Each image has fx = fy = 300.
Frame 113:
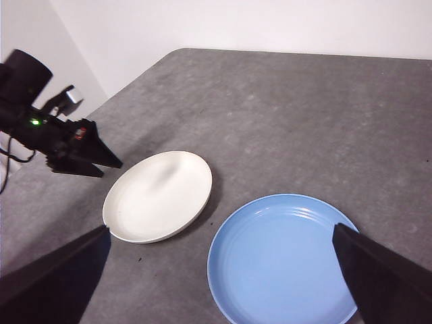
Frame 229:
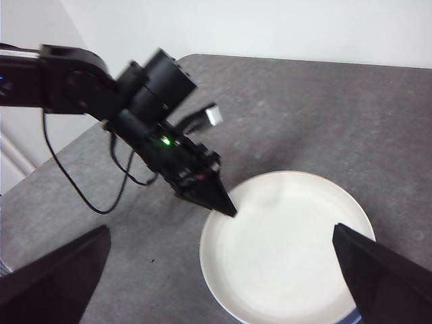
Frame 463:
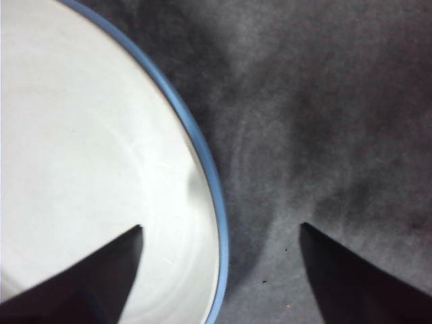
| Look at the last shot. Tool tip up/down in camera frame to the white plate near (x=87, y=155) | up |
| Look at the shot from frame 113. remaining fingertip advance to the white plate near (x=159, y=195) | 0.39 m |
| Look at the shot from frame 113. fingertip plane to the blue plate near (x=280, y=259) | 0.23 m |
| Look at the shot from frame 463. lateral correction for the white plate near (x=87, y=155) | 0.07 m left |
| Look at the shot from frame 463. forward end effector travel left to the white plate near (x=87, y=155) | 0.04 m |
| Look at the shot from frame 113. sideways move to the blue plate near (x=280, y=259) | 0.08 m right |
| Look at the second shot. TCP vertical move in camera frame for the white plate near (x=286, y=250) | down |
